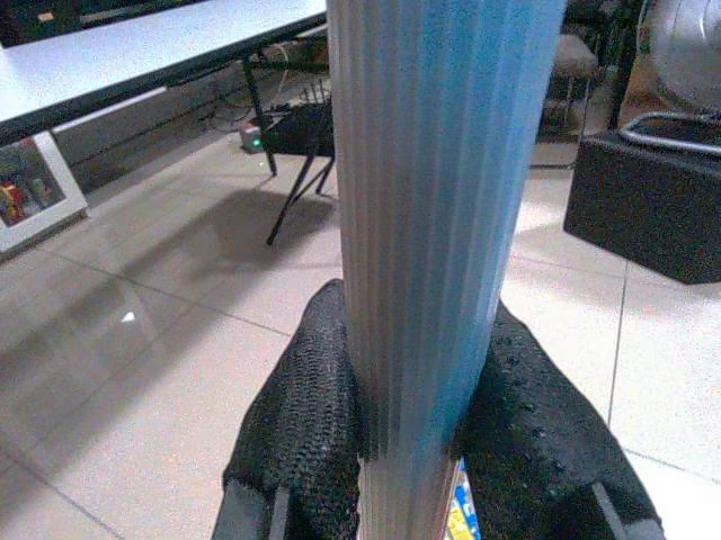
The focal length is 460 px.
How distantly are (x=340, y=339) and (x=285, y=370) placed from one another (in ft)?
0.03

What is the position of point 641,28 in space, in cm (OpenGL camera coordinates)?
(70.2, 60.3, -115.0)

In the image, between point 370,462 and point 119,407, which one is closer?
point 370,462

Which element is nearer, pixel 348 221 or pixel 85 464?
pixel 348 221

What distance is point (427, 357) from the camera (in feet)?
0.20

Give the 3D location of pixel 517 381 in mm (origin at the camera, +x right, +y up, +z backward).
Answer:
(23, -16, -66)

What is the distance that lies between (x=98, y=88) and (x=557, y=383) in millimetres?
834

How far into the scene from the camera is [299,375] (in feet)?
0.22

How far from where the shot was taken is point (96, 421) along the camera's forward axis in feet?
3.42

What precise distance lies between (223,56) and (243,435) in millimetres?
976

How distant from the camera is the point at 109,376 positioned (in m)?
1.14

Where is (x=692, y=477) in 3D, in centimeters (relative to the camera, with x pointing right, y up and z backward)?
(60.2, -38.2, -83.5)

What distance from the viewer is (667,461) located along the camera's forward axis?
85.9 cm

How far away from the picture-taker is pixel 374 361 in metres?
0.06

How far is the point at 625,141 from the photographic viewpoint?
1.22 meters

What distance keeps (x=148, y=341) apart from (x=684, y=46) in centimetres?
151.5

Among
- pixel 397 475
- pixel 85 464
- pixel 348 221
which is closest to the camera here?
pixel 348 221

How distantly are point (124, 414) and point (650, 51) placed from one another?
5.062 ft

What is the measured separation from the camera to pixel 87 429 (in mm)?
1028

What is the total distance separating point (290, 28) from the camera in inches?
40.76

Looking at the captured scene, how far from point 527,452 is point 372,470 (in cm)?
3.3

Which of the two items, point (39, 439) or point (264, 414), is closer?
point (264, 414)

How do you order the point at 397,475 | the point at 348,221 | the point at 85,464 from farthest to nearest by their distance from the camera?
the point at 85,464, the point at 397,475, the point at 348,221
